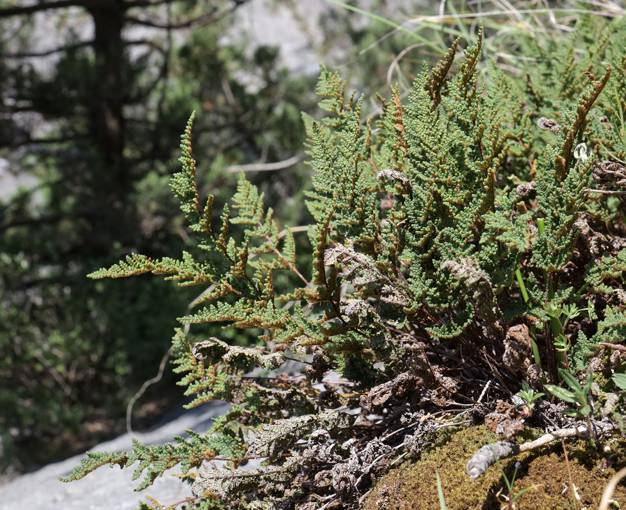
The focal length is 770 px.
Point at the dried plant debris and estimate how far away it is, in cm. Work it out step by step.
Location: (515, 449)
Opposite edges: (467, 465), (585, 426)
Apparent size = √((585 - 467)² + (465 - 426)²) = 124 px
Physical size ≈ 6.0 cm
Depth = focal length · physical size / apparent size = 770 · 6.0 / 124 = 37.3 cm
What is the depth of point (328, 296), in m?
0.427
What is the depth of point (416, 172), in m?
0.425
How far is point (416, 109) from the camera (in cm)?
43.3
